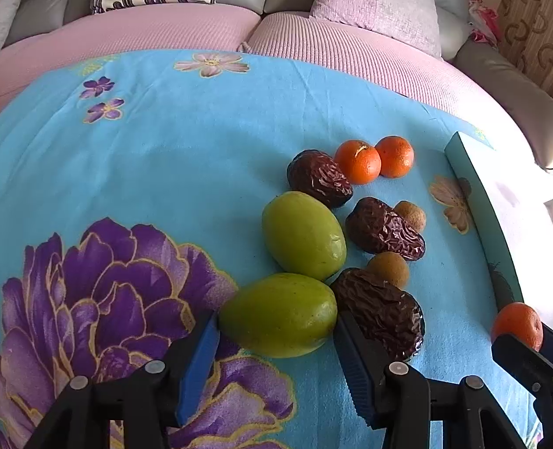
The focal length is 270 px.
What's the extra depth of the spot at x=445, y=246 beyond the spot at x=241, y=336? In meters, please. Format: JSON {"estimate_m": 0.075}
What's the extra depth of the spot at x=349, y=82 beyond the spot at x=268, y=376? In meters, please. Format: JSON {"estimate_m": 0.191}
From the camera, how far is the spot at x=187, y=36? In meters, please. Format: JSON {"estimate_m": 0.368}
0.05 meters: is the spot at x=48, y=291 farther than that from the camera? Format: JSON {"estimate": true}
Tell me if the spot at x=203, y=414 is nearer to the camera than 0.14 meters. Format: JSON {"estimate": true}
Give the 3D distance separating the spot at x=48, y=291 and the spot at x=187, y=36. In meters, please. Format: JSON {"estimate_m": 0.451}
